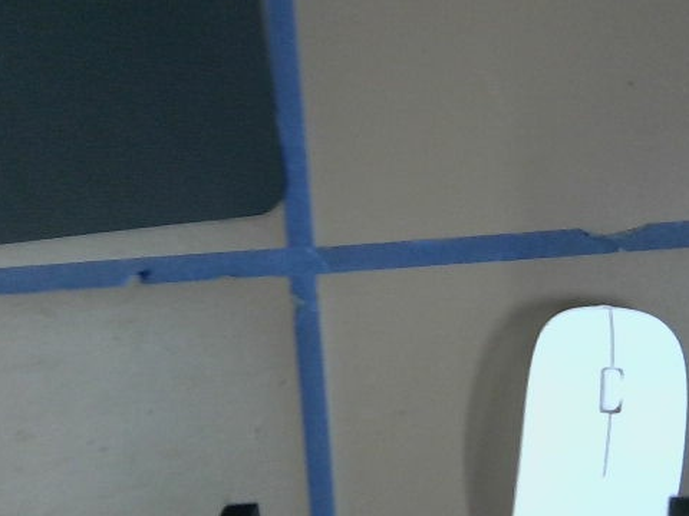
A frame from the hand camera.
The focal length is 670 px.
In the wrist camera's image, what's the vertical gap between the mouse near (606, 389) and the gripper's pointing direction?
Up: 0.009 m.

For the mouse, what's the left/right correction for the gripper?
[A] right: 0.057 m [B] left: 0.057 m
A

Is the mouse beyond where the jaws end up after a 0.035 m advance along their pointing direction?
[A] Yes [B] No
A

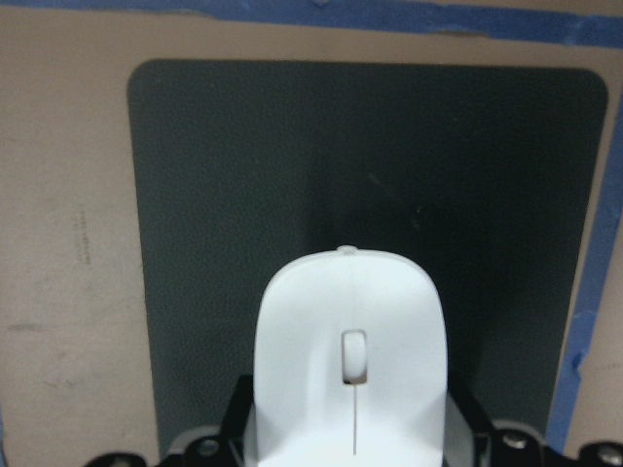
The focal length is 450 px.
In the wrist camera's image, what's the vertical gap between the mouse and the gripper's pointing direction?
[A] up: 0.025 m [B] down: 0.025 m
A

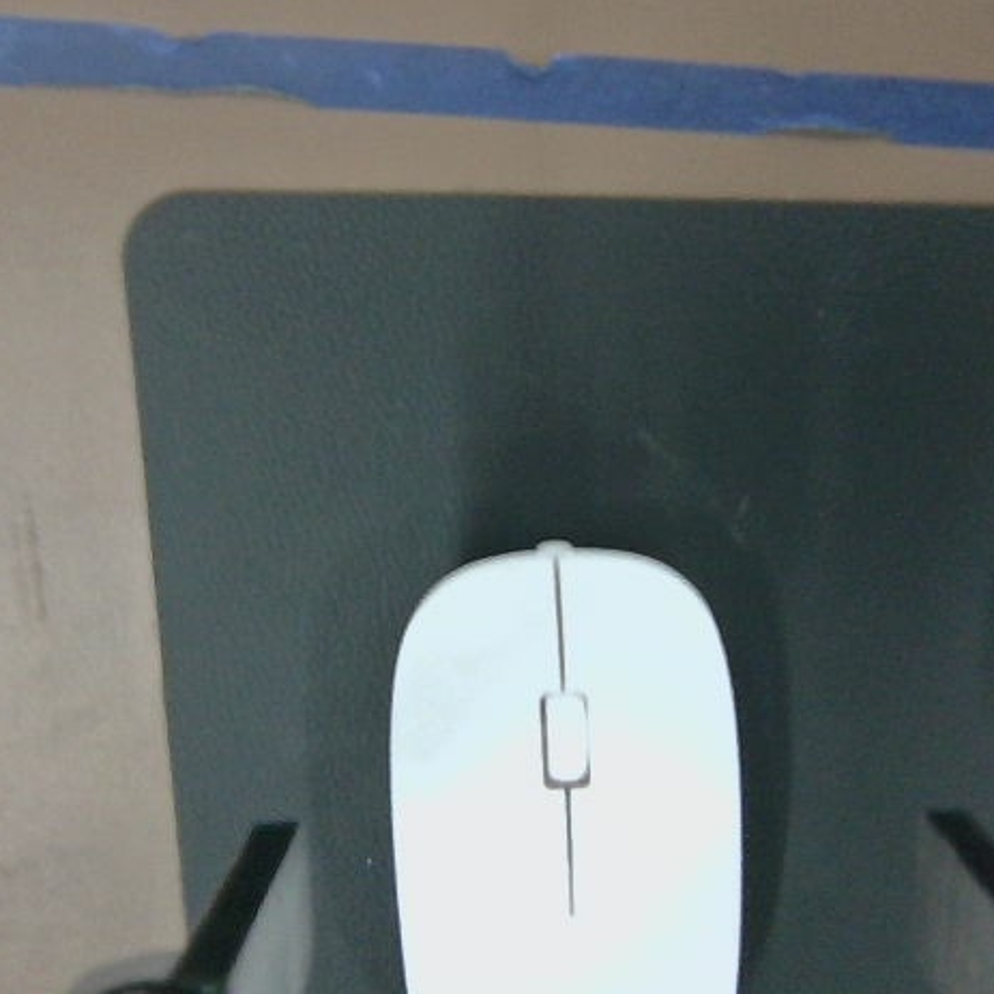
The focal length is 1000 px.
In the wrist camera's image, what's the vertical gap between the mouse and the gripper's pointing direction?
Up: 0.014 m.

